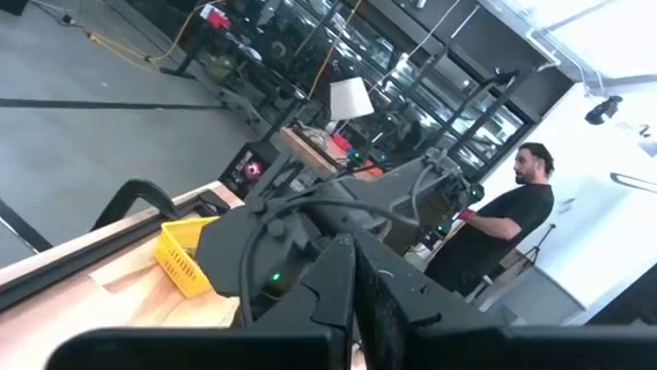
measured depth of point column 371, row 8 (cm): 421
depth at point column 240, row 9 (cm): 436
point column 27, row 327 depth (from camera) (cm): 36
